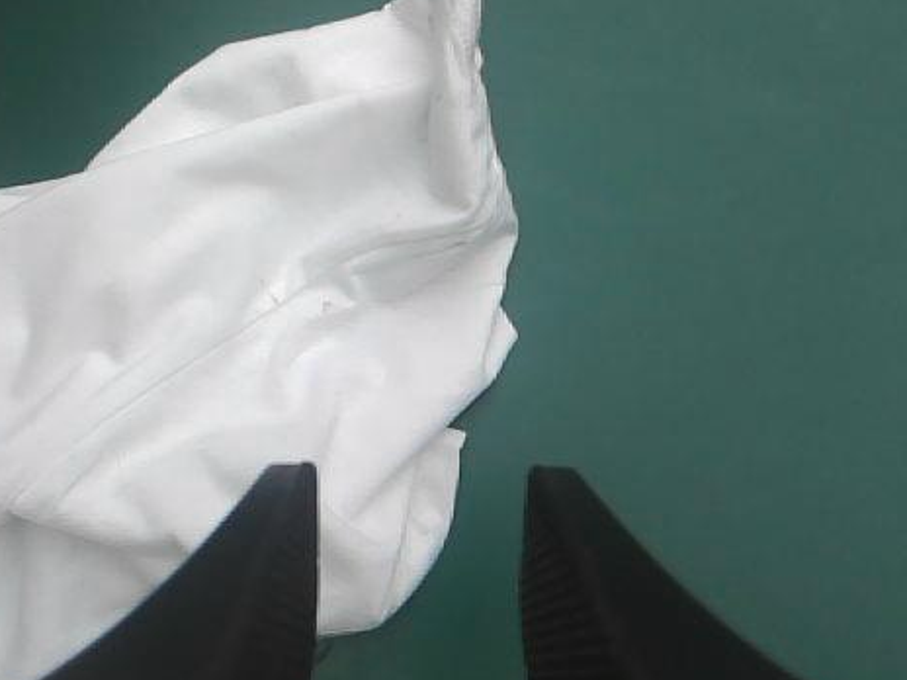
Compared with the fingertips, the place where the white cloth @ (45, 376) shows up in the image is higher.
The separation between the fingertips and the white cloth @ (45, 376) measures 0.26 m.
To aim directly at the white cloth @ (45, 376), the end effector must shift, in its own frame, down.
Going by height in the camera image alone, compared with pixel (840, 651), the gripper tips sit higher.
